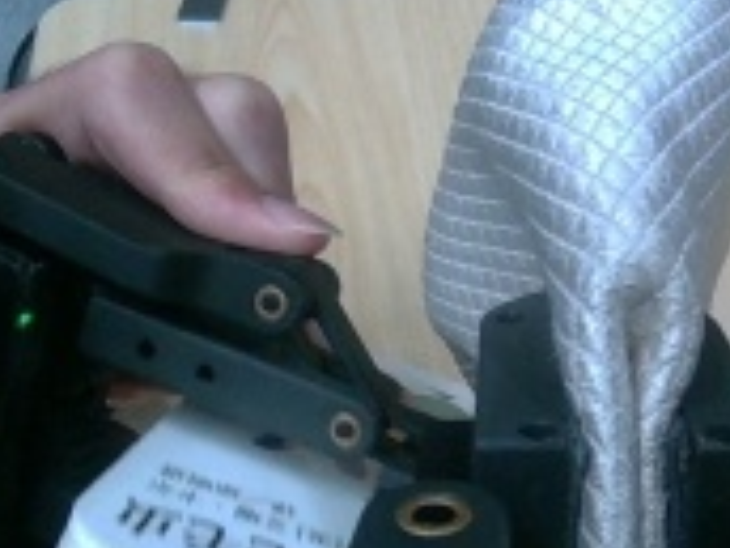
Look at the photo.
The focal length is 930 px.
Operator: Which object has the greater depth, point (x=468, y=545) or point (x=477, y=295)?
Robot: point (x=477, y=295)
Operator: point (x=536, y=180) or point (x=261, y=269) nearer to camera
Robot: point (x=536, y=180)
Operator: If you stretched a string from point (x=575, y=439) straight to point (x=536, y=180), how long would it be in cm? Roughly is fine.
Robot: 3
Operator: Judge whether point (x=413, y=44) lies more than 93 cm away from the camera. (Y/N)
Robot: N
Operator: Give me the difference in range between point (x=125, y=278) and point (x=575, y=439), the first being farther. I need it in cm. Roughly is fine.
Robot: 6
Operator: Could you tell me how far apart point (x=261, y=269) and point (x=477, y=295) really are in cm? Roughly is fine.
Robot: 4
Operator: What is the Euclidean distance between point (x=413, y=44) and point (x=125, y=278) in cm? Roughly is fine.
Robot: 33
